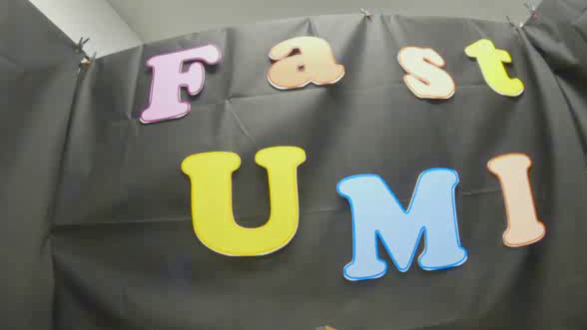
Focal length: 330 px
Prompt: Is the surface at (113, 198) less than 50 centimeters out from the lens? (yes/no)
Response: no

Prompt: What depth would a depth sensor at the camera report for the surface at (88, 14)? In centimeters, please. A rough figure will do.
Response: 197

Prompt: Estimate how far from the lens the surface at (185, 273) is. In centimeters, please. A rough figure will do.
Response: 78

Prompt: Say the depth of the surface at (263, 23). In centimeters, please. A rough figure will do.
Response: 114

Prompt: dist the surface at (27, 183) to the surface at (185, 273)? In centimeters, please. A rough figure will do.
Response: 66

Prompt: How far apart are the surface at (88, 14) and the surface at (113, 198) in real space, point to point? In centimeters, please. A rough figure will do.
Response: 219

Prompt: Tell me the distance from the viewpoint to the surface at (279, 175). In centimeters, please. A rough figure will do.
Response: 87

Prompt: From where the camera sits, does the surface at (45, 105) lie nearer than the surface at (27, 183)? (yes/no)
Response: no

